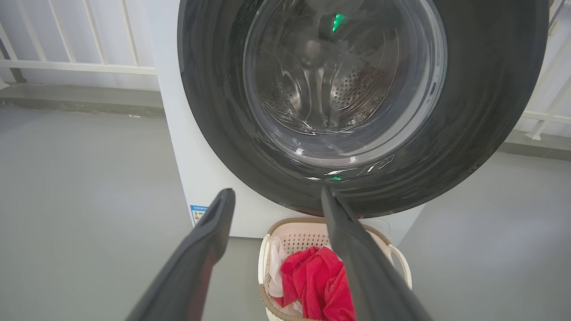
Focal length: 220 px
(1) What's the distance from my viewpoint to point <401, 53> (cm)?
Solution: 38.5cm
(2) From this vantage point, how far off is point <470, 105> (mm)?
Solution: 349mm
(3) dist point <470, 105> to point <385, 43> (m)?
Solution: 0.177m
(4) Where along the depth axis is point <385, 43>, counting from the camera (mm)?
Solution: 383mm
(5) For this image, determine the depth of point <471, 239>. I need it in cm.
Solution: 82.2cm
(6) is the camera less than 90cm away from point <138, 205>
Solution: Yes
